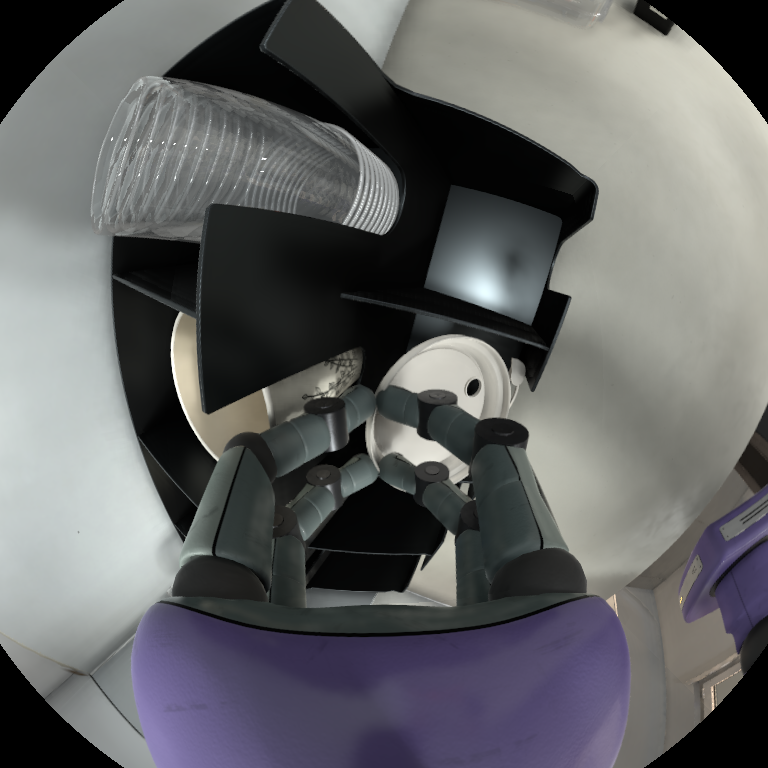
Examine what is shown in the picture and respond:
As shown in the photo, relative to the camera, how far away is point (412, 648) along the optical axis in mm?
21

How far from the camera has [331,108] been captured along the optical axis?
3.64 inches

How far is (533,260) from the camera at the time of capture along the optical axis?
18.9 centimetres

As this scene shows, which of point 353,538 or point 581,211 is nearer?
point 581,211

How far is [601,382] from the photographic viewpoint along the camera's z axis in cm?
20.9

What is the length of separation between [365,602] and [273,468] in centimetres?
28.4

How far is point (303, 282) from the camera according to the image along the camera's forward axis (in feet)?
0.288

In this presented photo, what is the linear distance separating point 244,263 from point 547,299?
189 mm

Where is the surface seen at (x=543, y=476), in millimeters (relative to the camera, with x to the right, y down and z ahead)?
(175, 102, 262)

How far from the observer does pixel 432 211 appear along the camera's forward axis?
0.579 ft

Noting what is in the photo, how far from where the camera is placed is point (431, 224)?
0.611ft

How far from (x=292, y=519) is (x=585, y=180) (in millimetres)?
211

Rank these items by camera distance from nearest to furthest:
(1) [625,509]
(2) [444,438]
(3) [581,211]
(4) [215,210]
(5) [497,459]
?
1. (4) [215,210]
2. (5) [497,459]
3. (2) [444,438]
4. (3) [581,211]
5. (1) [625,509]

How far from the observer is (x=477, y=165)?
13.4 cm

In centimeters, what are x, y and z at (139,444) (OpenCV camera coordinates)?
(-16.0, 4.0, 13.1)

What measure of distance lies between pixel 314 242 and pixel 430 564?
17.97 inches

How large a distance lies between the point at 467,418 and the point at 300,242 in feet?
0.258

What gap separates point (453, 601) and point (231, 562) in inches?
21.24

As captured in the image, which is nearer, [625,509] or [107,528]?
[107,528]

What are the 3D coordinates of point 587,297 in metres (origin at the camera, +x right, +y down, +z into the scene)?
(0.179, -0.076, 0.192)

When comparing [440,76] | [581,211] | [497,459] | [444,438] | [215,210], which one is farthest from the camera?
[440,76]

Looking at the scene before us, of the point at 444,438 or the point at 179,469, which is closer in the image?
the point at 444,438

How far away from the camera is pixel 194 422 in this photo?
0.444 ft
